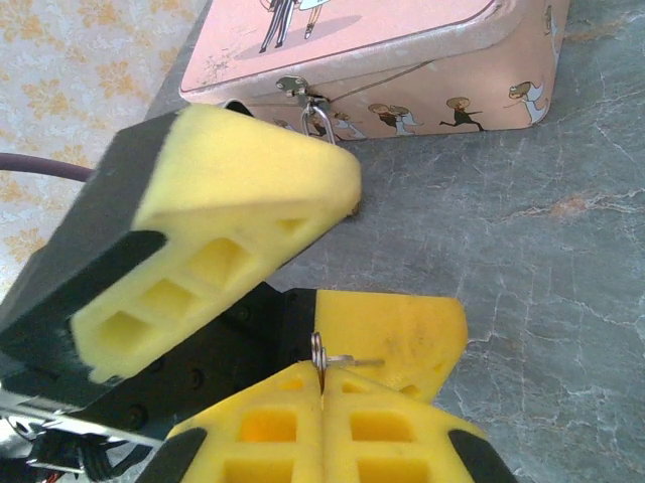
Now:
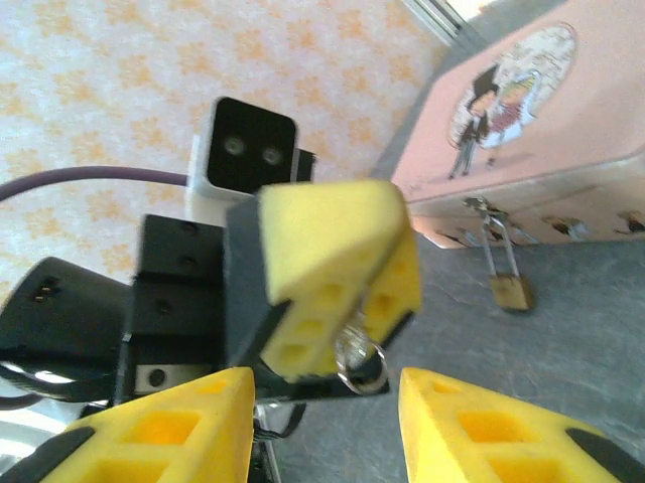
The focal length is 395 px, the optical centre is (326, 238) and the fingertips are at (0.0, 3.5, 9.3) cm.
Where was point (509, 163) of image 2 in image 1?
[331, 29]
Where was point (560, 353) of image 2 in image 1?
[384, 261]
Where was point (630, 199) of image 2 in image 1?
[460, 82]
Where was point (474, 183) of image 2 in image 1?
[290, 58]
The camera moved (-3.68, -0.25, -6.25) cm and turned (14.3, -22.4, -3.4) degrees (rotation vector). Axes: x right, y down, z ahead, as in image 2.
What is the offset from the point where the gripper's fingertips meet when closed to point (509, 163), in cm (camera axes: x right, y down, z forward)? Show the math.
Same point in image 1: (331, 29)
Lens distortion: small
Corrected for the turn = (331, 29) rotated by (-14.3, 22.4, 3.4) degrees = (497, 136)
Shift in y = 136 - 163 = -27 px
Pixels from centre = 136 - 238 = -102 px
Depth = (focal length * move down - pixels from centre * move ahead) / shift = (395 * (-0.25) - (-102) * (-6.25)) / (-27) = (-98.75 - 637.5) / (-27) = -736.25 / (-27) = 27.3 cm
Right of the camera = (x - centre x) * depth / focal length = (509 - 326) * 27.3 / 395 = 12.6 cm
Down from the camera = (y - centre y) * depth / focal length = (163 - 238) * 27.3 / 395 = -5.2 cm
Offset = (right, down, depth) - fingertips = (12.6, -5.2, 27.3) - (0.0, 3.5, 9.3) = (12.6, -8.7, 18.0) cm
Would closing now pinch that exact spot? no
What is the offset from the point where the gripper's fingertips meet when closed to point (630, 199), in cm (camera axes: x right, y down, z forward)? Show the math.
Same point in image 1: (460, 82)
Lens distortion: small, but the point shifts too little to triangulate reliably
Depth: about 22.4 cm
Right of the camera: about 17.4 cm
Down from the camera: about -2.2 cm
Offset = (right, down, depth) - fingertips = (17.4, -2.2, 22.4) - (0.0, 3.5, 9.3) = (17.4, -5.7, 13.1) cm
Would closing now pinch that exact spot? no
